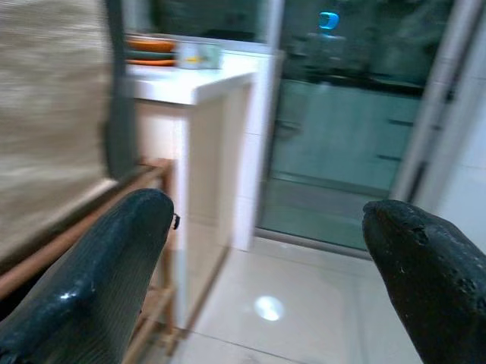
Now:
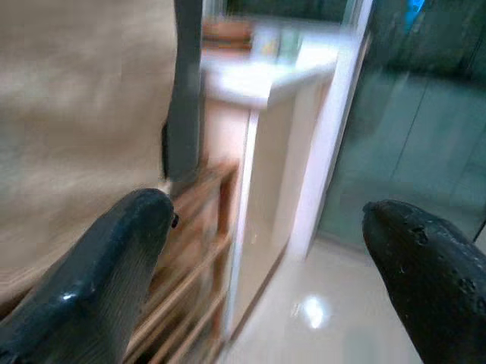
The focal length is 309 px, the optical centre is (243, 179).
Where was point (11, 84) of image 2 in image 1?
out of view
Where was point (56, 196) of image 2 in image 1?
[8, 188]
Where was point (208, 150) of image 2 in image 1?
[147, 153]
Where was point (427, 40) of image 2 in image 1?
[333, 53]
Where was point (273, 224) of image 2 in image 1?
[215, 222]
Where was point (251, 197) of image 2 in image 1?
[191, 195]
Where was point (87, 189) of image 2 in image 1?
[36, 182]
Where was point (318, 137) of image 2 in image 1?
[250, 140]
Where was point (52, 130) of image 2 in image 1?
[2, 128]
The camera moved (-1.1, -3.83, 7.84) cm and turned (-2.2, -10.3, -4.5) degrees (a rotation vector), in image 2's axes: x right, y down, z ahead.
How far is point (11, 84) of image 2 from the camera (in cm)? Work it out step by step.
Match in image 1: out of view, so can't triangulate
Estimated depth ≈ 23.7 cm
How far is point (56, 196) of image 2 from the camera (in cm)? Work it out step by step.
Match in image 1: (8, 188)
Lens distortion: small
Corrected for the turn = (8, 188) rotated by (2.2, 10.3, 4.5) degrees = (86, 161)
Parallax in y = 161 − 196 = -35 px
Pixels from centre = 161 − 179 = -18 px
Depth = (focal length × move down − pixels from centre × move ahead) ÷ parallax = (309 × (-3.83) − (-18) × 7.84) ÷ (-35) = (-1183.47 − (-141.12)) ÷ (-35) = -1042.35 ÷ (-35) = 29.8 cm
